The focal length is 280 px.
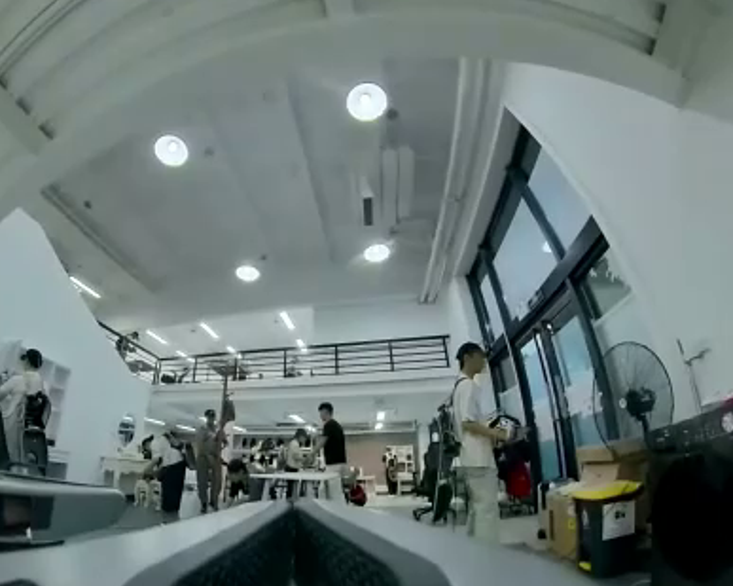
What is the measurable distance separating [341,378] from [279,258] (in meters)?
3.108

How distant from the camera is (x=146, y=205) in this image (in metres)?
4.729

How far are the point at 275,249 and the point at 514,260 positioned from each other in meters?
4.676

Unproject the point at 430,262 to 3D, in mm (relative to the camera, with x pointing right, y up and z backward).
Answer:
(1330, 636, -6149)

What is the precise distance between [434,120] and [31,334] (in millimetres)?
6266

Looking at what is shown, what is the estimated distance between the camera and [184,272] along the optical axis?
20.744 ft

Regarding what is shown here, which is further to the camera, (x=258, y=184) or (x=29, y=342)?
(x=258, y=184)

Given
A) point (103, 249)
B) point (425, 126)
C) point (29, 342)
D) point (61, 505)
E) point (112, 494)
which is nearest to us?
point (61, 505)

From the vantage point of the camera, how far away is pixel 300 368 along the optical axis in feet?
21.097

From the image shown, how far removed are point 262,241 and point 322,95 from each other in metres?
3.223

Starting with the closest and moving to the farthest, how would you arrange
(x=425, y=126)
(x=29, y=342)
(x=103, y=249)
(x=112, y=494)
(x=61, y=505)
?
(x=61, y=505), (x=112, y=494), (x=29, y=342), (x=425, y=126), (x=103, y=249)

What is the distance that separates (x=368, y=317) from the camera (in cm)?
703.1

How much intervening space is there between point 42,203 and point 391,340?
8.263m

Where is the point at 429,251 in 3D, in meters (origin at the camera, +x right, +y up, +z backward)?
(1.356, 0.912, -6.460)

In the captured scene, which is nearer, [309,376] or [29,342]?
[29,342]

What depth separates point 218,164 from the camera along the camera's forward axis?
14.890 feet

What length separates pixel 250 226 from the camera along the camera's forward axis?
573.1 centimetres

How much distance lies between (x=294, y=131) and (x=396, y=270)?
12.022 ft

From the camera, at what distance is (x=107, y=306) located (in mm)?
6571

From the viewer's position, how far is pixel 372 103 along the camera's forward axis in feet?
11.965

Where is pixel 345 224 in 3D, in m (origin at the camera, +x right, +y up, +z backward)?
(-0.395, 1.393, -5.935)

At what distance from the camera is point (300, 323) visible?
24.159ft

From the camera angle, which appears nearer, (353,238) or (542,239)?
(542,239)
